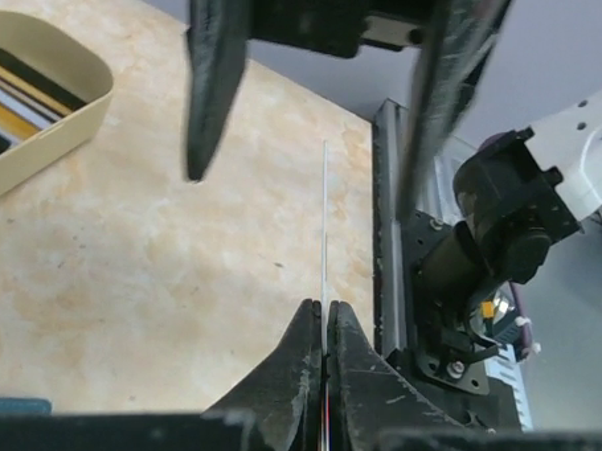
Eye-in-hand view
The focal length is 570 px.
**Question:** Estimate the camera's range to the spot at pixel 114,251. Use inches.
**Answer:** ~14.6 in

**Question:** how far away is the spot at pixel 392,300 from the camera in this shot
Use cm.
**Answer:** ~46.5 cm

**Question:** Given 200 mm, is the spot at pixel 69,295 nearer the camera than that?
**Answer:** no

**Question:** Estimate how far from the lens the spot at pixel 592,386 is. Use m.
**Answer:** ~0.523 m

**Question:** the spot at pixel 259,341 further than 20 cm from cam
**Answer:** no

